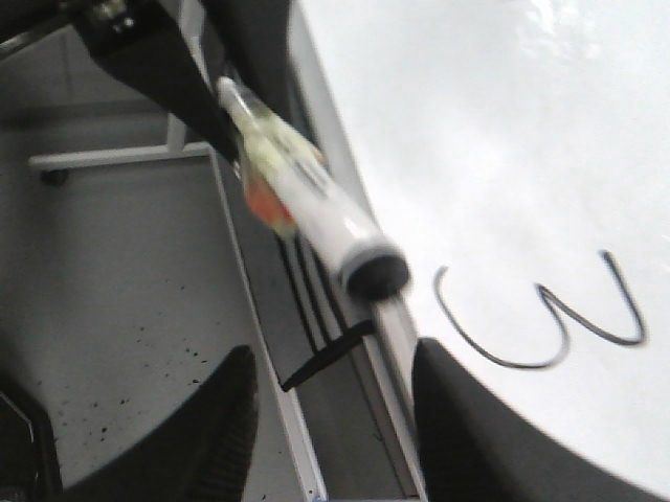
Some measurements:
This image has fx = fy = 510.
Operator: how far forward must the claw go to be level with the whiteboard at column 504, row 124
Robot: Estimated 19.1 centimetres.
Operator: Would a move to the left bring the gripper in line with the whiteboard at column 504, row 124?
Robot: No.
